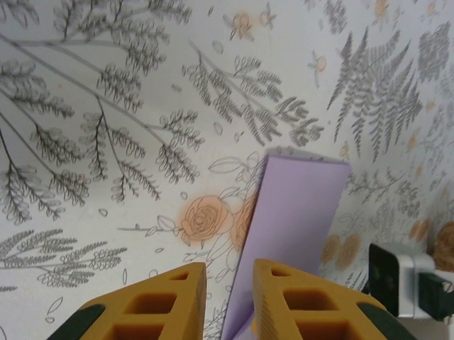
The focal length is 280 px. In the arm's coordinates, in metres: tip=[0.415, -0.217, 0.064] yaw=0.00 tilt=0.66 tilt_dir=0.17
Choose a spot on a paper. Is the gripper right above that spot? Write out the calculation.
Paper: at (300, 193)
Going straight down, the gripper lands at: (162, 215)
Gap right in the image ≈ 0.101 m
Gap up in the image ≈ -0.017 m (as if seen from straight overhead; perspective puts the point's pixel above the landing spot)
Image right, in the arm's axes = (cos(yaw), sin(yaw)) = (cos(0.00), sin(0.00)) = (1.000, 0.000)
Image up, in the arm's axes = (-sin(yaw), cos(yaw)) = (0.000, 1.000)
Move = gap right × image right + gap up × image up = 0.101 × (1.000, 0.000) + (-0.017) × (0.000, 1.000) = (0.101, -0.017) m
Target = tip + move = (0.415, -0.217) + (0.101, -0.017) = (0.516, -0.234) m
Distance to move = √(0.101² + (-0.017)²) = 0.102 m
Lined up (within 0.02 m)? 0.102 ≥ 0.02, so no
